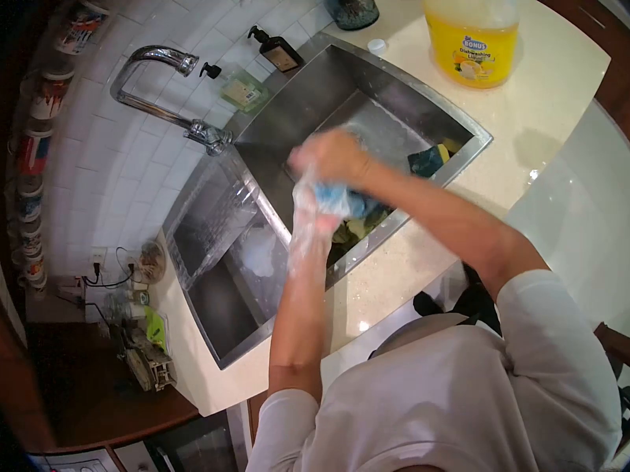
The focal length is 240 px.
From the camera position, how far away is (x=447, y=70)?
306 mm

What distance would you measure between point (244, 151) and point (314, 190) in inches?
23.42

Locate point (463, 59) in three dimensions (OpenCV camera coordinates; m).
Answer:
(0.218, -0.269, 0.240)

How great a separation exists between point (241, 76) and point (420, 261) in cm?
53.6

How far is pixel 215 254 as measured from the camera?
567mm

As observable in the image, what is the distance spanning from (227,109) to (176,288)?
0.55 m

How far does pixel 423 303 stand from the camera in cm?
113.4

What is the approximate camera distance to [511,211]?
10.98 inches

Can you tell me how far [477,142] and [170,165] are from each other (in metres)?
0.74

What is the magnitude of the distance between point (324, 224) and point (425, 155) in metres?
0.31

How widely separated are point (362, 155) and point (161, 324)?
843 millimetres

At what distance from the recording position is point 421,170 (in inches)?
19.41

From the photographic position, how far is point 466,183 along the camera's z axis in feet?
1.03

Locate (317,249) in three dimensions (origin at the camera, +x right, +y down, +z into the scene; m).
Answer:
(0.003, 0.020, 0.351)

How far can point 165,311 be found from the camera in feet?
2.28

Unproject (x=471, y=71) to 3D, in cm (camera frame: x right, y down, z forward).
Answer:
(24.3, -26.3, 25.7)

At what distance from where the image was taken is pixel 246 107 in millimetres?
546

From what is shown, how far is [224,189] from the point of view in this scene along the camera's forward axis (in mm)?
651
